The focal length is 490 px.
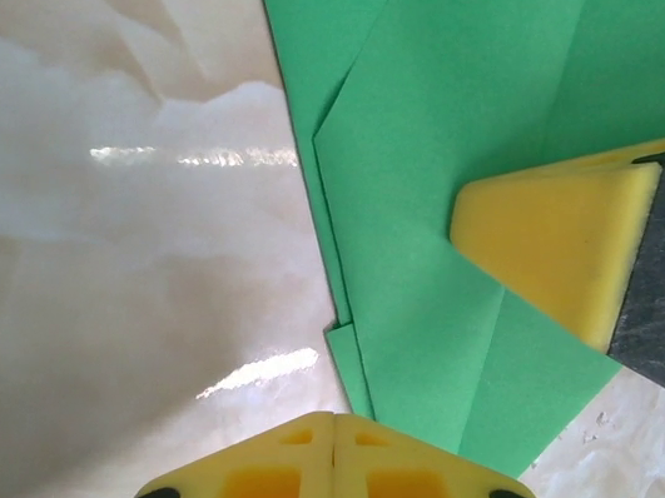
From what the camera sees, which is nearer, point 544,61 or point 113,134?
point 113,134

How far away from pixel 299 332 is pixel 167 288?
3.3cm

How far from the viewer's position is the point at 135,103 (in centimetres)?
8.5

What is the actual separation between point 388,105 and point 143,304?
67 millimetres

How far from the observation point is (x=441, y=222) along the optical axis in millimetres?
123

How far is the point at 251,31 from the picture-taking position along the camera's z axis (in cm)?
9.4

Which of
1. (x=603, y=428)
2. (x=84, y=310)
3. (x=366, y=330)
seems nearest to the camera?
(x=84, y=310)

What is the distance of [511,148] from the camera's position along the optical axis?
0.128 metres

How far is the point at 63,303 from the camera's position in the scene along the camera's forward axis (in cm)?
8.5

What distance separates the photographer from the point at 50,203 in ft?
0.266

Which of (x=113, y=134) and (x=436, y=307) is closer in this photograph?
(x=113, y=134)

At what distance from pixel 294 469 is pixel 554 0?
0.128m

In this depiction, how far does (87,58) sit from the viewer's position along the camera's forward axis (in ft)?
0.262

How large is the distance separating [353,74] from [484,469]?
0.263ft

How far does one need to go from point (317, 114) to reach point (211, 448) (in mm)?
76

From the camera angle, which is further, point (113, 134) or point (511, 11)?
point (511, 11)

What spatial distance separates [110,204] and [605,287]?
0.085m

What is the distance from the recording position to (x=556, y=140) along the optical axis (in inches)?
5.22

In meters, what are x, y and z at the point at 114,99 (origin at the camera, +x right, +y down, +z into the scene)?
(-0.037, -0.025, 0.083)

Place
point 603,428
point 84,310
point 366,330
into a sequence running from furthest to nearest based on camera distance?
point 603,428 → point 366,330 → point 84,310

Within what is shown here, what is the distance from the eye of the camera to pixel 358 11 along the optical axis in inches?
4.10

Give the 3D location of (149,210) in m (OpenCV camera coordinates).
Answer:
(-0.033, -0.007, 0.090)

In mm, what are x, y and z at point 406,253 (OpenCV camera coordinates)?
(18, 1, 121)
